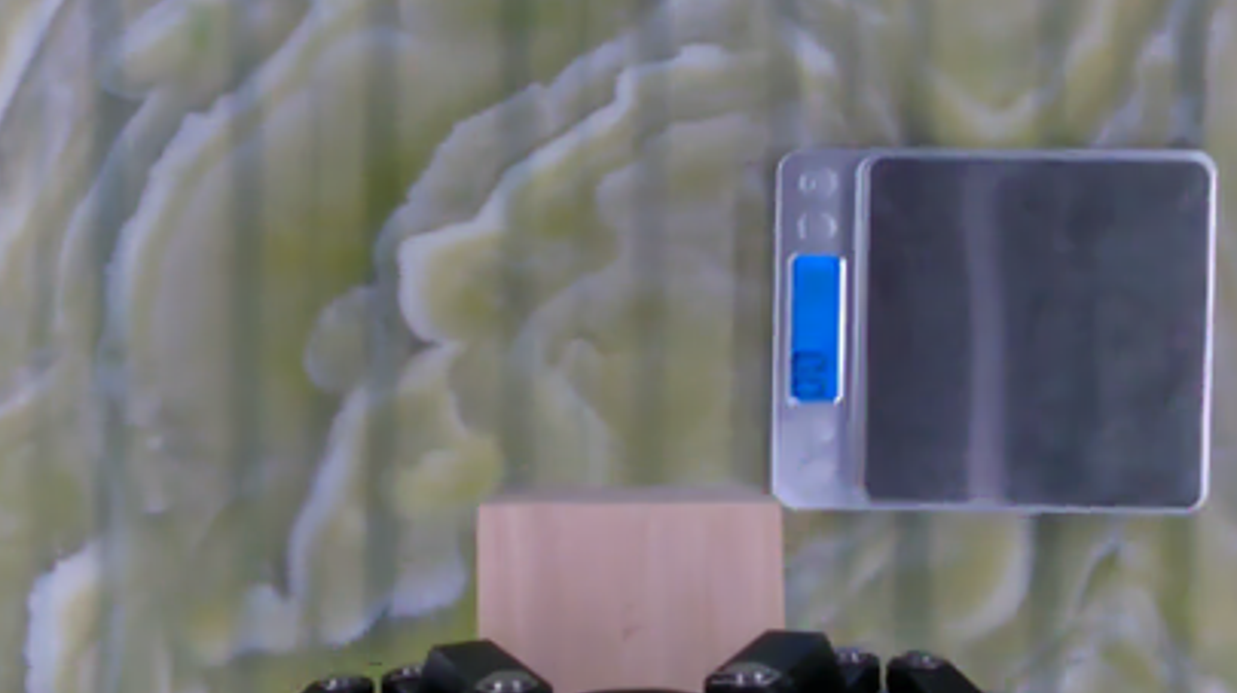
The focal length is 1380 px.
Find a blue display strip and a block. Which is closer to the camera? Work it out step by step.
Blue display strip: pixel (813, 270), depth ≈ 40.6 cm
Block: pixel (575, 560), depth ≈ 18.6 cm
Comparison: 18.6 < 40.6
Answer: block
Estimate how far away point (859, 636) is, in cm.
42.2
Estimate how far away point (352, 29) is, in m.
0.411
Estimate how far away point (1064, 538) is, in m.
0.421
